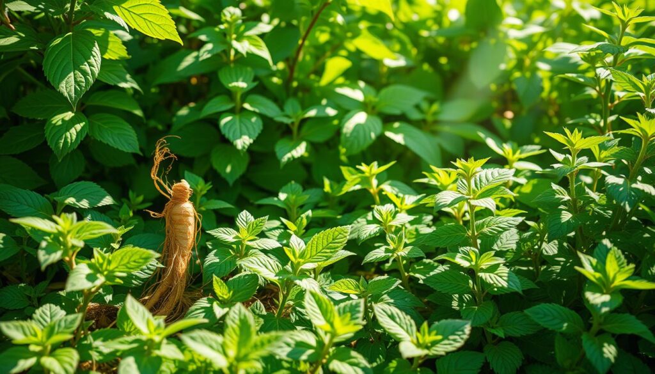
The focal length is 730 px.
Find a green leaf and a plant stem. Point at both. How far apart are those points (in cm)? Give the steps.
Green leaf: at (73, 63), depth ~ 82.0 cm
Plant stem: at (83, 311), depth ~ 72.1 cm
Offset across the image ~ 26.5 cm
Depth offset = 82.0 - 72.1 = 9.9 cm
Distance = sqrt(offset across the image**2 + depth offset**2) = sqrt(26.5**2 + 9.9**2) = 28.3 cm
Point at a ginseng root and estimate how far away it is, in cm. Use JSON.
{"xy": [173, 241], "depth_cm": 81.6}
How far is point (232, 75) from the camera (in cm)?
99.0
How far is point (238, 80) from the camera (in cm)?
98.1
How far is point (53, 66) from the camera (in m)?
0.816
